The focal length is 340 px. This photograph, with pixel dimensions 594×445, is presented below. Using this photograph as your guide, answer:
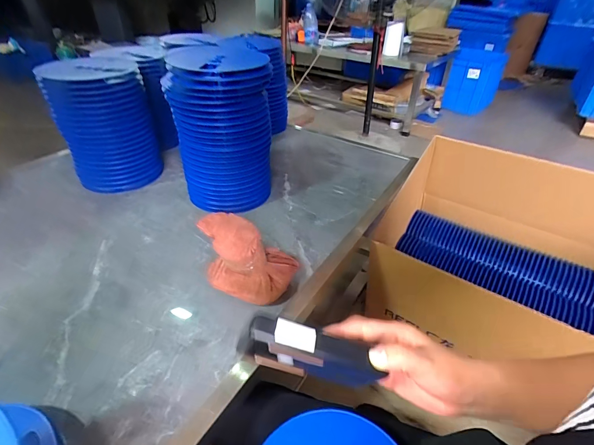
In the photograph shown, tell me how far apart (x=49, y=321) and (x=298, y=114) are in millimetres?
2429

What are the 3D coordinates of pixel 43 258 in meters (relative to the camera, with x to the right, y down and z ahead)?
(-0.419, 0.059, 0.561)

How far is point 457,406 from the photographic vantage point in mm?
307

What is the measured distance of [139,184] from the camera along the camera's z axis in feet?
2.470

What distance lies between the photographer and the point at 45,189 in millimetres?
721

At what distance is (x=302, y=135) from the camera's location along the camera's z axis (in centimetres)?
103.5

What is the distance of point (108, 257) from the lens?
568 millimetres

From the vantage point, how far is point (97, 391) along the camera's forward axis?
391 millimetres

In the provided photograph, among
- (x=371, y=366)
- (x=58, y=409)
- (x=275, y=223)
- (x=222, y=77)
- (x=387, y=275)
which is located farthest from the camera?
(x=387, y=275)

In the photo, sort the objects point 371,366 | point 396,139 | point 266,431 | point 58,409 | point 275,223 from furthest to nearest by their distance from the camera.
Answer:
point 396,139 > point 275,223 > point 266,431 > point 58,409 > point 371,366

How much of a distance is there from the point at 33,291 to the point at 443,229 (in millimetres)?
993

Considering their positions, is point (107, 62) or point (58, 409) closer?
point (58, 409)

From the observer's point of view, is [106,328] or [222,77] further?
[222,77]

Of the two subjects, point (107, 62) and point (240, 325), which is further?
point (107, 62)

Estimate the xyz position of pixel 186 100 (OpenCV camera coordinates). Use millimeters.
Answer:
(-182, -201, 560)

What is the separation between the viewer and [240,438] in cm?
42.0

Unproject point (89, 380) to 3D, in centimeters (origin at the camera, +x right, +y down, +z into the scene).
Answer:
(-24.6, 18.7, 40.1)

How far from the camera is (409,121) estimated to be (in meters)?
2.396

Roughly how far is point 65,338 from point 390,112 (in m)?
2.310

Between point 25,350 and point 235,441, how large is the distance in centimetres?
28.8

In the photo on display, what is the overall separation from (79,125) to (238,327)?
508mm

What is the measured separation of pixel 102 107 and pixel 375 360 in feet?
2.184

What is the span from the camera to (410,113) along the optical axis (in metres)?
2.349
